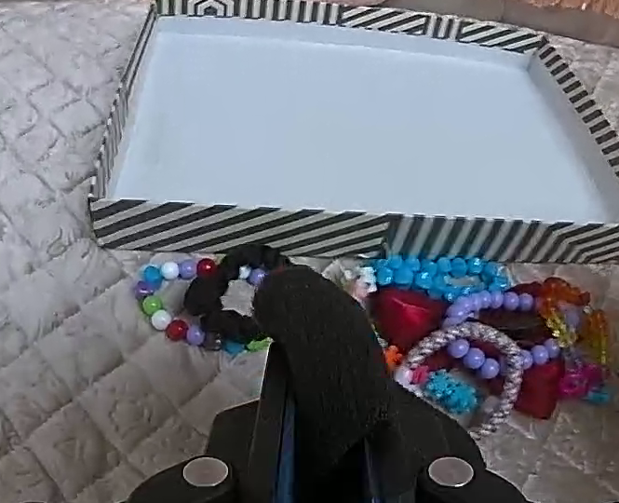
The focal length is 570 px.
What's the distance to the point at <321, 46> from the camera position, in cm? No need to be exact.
Around 44 cm
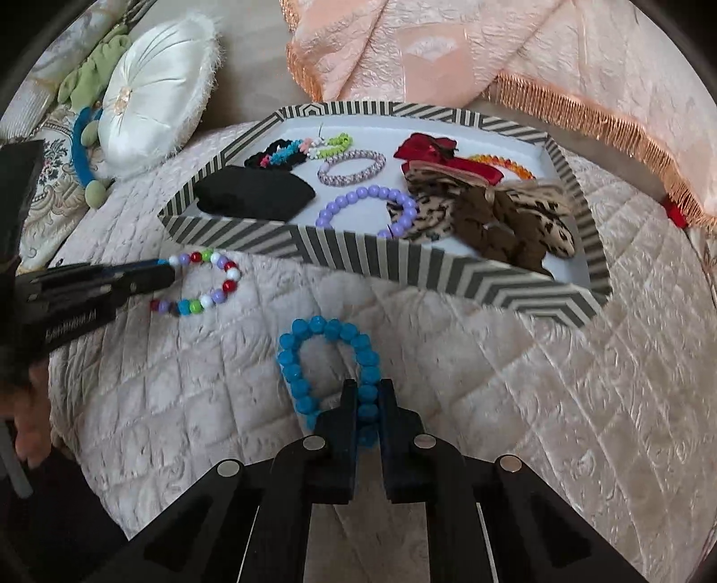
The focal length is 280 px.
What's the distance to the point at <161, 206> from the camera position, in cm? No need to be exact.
Around 26 cm
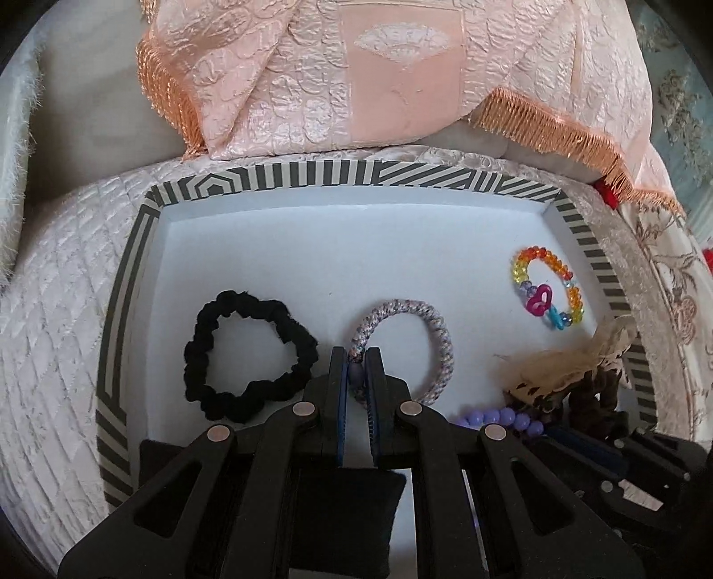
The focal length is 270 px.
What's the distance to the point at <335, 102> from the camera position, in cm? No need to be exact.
Around 19 cm
